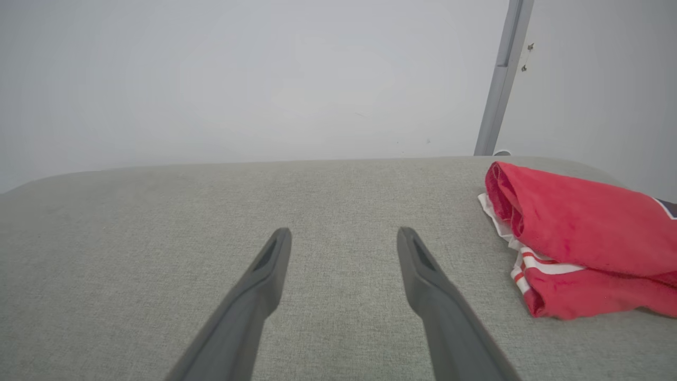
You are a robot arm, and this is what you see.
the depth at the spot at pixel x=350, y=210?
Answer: approximately 299 millimetres
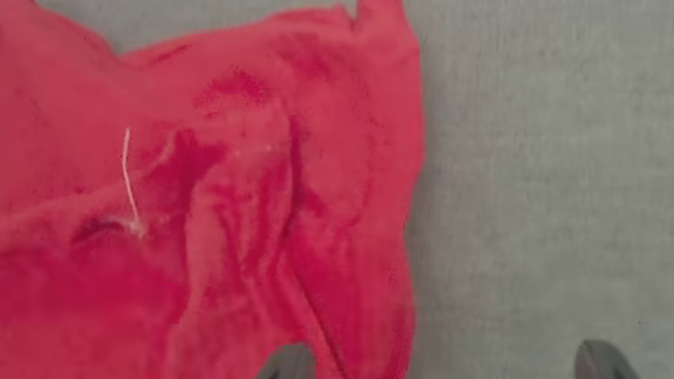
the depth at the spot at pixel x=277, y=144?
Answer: approximately 187 millimetres
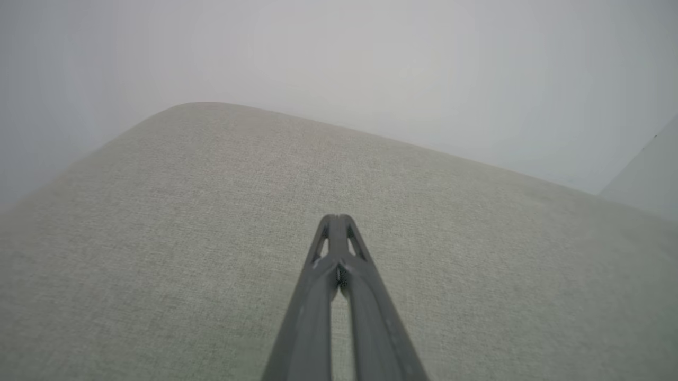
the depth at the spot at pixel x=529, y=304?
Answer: approximately 212 millimetres
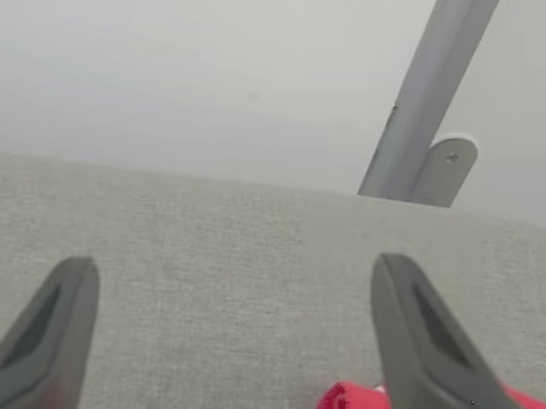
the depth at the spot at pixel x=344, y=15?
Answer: approximately 465 millimetres
